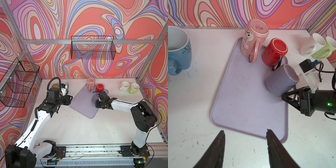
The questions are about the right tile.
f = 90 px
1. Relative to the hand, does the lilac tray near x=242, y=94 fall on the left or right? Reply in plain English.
The lateral correction needed for the lilac tray near x=242, y=94 is to the left.
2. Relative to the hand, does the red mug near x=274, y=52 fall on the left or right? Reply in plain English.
The lateral correction needed for the red mug near x=274, y=52 is to the right.
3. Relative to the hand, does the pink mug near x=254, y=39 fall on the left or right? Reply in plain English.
The lateral correction needed for the pink mug near x=254, y=39 is to the right.
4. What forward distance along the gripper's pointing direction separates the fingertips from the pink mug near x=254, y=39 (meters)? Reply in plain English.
The gripper's remaining advance to be level with the pink mug near x=254, y=39 is 0.310 meters.
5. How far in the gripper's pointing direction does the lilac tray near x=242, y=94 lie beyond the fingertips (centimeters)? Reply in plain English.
Measured along the approach axis, the fingertips are short of the lilac tray near x=242, y=94 by 22.7 centimeters.
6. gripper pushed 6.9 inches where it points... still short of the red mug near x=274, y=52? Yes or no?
Yes.
